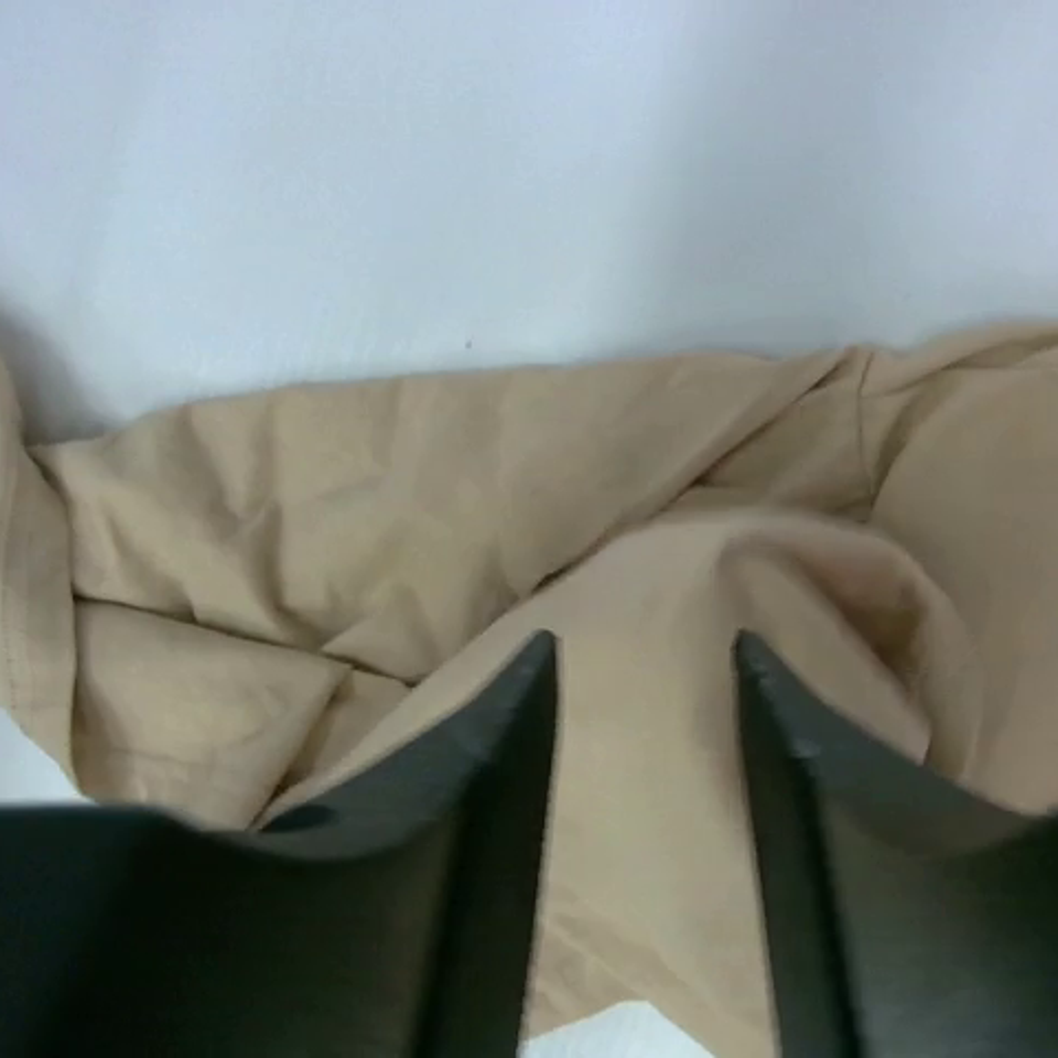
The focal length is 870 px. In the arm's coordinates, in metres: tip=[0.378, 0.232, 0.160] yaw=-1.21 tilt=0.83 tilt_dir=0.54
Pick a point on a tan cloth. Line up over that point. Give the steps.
Tan cloth: pixel (221, 600)
Spot straight below the gripper: (695, 600)
Error right in the picture ≈ -0.192 m
Error up in the picture ≈ -0.015 m
Picture right, in the arm's axes = (cos(yaw), sin(yaw)) = (cos(-1.21), sin(-1.21)) = (0.353, -0.936)
Picture up, in the arm's axes = (-sin(yaw), cos(yaw)) = (0.936, 0.353)
Move = error right * picture right + error up * picture up = -0.192 * (0.353, -0.936) + (-0.015) * (0.936, 0.353) = (-0.082, 0.174) m
New position = tip + move = (0.378, 0.232) + (-0.082, 0.174) = (0.296, 0.406) m
Distance to move = sqrt((-0.082)^2 + 0.174^2) = 0.192 m
Lined up already (within 0.02 m)? 0.192 >= 0.02, so no
